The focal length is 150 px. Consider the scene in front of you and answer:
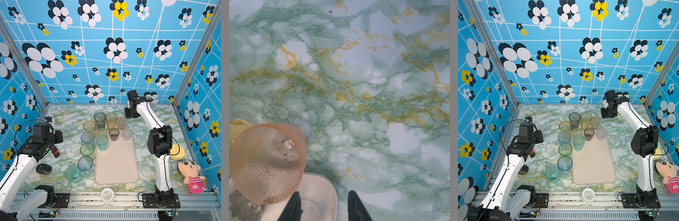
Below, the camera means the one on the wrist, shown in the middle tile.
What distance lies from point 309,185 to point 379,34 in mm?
222

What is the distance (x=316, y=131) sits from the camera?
215mm

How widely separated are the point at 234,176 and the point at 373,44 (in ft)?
0.732

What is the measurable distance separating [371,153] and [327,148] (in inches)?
2.47

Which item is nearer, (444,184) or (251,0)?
(251,0)

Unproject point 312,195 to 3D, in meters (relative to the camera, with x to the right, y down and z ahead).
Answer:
(-0.040, 0.117, 0.215)

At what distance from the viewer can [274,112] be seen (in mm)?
211

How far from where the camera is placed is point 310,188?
21.5 cm

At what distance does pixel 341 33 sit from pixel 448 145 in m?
0.208

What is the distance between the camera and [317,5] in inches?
8.13

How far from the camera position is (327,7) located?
20.7 centimetres

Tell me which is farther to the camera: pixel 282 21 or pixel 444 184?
pixel 444 184

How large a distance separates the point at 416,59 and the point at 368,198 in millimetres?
196

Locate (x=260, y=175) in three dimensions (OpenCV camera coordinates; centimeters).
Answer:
(-9.4, 7.3, 16.7)

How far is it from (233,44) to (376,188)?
0.935ft

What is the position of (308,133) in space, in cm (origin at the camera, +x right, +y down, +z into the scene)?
(-4.6, 3.2, 21.5)

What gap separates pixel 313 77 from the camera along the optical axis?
211 millimetres

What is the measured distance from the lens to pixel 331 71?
0.212 meters

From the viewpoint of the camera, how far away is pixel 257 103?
20.9 centimetres

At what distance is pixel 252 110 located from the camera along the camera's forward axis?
209 mm
